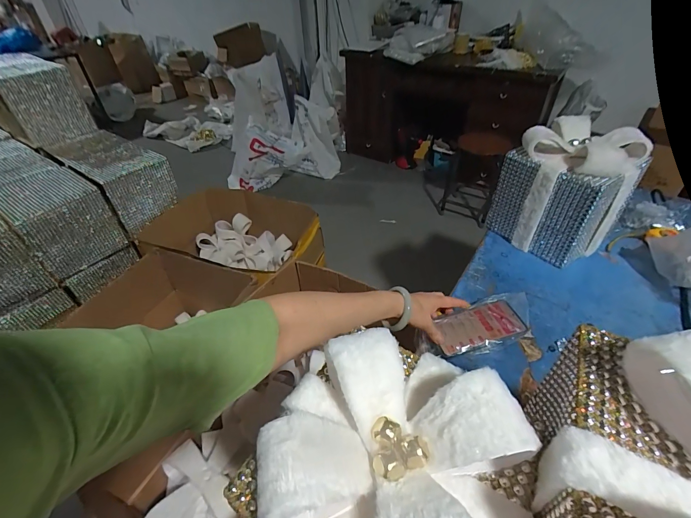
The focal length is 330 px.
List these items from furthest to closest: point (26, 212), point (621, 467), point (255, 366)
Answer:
point (26, 212) → point (255, 366) → point (621, 467)

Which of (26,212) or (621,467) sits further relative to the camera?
(26,212)

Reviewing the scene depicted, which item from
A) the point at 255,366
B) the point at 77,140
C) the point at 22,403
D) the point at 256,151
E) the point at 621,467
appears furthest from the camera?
the point at 256,151

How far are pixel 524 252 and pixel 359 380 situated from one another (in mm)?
698

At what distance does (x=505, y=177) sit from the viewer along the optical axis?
844mm

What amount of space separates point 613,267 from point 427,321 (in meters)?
0.572

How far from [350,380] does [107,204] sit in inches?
58.47

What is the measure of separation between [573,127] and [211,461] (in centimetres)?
123.8

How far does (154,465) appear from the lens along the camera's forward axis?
81.0 cm

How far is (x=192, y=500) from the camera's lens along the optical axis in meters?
0.747

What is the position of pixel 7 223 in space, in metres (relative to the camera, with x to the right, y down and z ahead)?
(-1.187, -0.125, 1.174)

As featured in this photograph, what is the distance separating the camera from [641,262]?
0.825m

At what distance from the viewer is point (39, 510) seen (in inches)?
7.25

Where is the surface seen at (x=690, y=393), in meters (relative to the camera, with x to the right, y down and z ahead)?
(0.253, 0.098, 0.245)

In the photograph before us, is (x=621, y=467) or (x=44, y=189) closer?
(x=621, y=467)

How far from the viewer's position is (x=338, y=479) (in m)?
0.235

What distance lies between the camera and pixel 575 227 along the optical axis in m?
0.744

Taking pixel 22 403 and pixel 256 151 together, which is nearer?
pixel 22 403

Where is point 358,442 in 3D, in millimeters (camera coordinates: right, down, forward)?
(11, 152, 277)

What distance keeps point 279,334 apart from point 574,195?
27.50 inches

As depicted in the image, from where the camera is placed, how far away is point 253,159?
230.7 centimetres

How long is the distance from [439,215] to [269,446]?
91.69 inches

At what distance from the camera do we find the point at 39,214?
4.064 ft
